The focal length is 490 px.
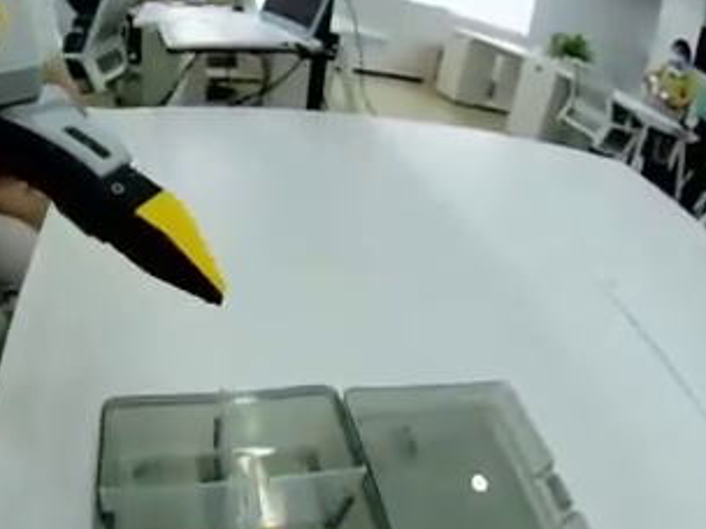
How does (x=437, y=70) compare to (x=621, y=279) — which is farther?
(x=437, y=70)

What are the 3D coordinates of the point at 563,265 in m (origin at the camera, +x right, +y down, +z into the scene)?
(0.238, -0.004, 0.519)

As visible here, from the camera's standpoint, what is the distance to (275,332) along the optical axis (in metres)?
0.33

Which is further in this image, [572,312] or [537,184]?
[537,184]

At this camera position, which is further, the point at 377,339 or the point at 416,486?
the point at 377,339

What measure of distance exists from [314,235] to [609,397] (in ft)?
0.97

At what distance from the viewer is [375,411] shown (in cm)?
25.3

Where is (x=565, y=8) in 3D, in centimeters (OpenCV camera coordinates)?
(247.3, -284.5, 457.6)

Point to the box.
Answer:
[117, 453]

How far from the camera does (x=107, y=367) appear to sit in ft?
0.89

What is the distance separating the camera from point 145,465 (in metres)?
0.22

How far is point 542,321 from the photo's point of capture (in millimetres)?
418

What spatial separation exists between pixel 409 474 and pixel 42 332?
9.93 inches

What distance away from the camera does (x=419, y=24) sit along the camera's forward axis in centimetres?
447.0

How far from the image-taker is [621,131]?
302.5 centimetres

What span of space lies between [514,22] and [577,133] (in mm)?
2053

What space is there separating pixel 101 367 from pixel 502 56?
15.365 feet

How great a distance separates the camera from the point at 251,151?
0.60 meters
